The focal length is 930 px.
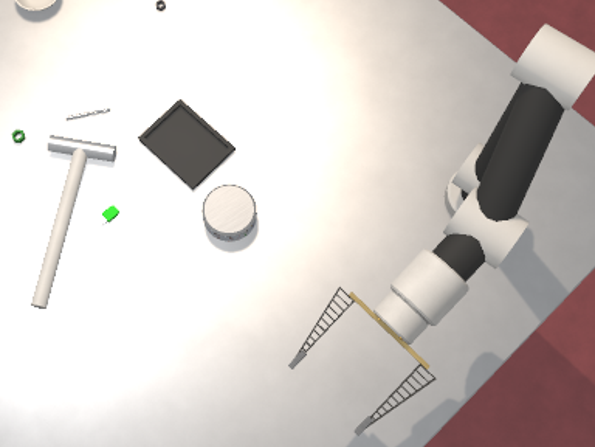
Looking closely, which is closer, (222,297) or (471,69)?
(222,297)

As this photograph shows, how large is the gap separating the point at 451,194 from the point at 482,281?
0.453ft

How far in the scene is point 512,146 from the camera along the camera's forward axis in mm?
1118

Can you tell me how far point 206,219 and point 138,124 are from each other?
21.5 cm

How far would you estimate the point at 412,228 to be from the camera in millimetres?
1464

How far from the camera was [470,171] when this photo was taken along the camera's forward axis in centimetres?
135.8

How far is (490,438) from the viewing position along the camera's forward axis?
215.4 cm

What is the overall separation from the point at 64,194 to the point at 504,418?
3.945ft

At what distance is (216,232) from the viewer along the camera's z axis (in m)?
1.418

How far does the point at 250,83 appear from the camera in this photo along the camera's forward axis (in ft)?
5.036

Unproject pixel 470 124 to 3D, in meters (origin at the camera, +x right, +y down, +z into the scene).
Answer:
(0.278, -0.160, 1.522)

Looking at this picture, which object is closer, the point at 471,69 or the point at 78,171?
the point at 78,171

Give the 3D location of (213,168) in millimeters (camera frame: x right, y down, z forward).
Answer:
(-135, -88, 1474)

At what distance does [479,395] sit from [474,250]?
1.099m

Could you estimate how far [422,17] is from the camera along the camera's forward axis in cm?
158.3

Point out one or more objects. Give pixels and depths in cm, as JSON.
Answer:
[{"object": "tray", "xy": [186, 143], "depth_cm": 149.4}, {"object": "hammer", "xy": [65, 205], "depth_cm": 143.1}, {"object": "can", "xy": [230, 213], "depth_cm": 142.6}]

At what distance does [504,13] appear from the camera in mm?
2498
